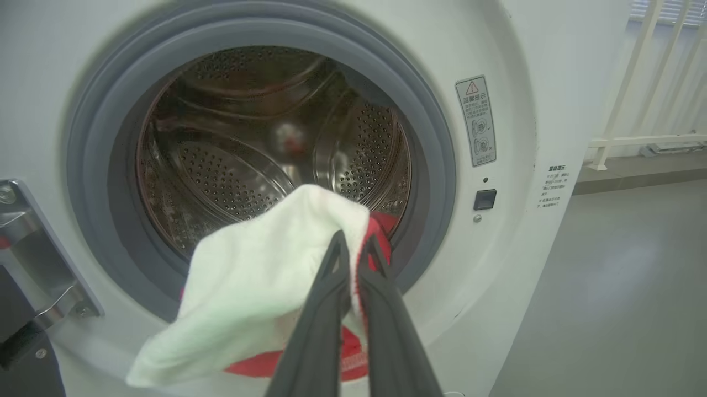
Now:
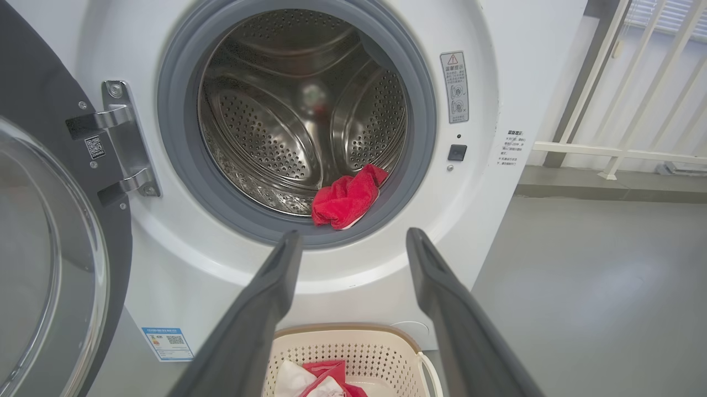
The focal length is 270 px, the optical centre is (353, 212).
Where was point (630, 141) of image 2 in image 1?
[614, 130]
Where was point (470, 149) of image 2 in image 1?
[500, 193]
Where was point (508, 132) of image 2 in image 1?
[549, 169]
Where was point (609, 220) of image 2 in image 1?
[612, 214]
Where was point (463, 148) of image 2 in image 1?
[491, 193]
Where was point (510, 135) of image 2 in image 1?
[552, 172]
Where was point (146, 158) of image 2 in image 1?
[69, 273]
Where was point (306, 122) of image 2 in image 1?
[283, 165]
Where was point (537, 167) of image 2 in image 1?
hidden
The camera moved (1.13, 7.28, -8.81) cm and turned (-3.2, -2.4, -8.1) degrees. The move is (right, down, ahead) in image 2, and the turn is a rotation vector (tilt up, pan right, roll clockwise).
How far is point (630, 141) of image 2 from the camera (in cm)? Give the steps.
Match in image 1: (614, 130)
Lens distortion: too large to triangulate
Depth by eye ~ 138.8 cm
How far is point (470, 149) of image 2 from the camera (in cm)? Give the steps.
Match in image 1: (500, 193)
Lens distortion: small
With the camera's turn undone = (500, 193) rotated by (3.2, 2.4, 8.1) degrees = (518, 200)
Shift in y = 200 - 149 = 51 px
Pixels from centre = 200 - 212 = -12 px
Depth = (focal length * move down - pixels from centre * move ahead) / shift = (270 * 7.28 - (-12) * (-8.81)) / 51 = (1965.6 - 105.72) / 51 = 1859.88 / 51 = 36.5 cm
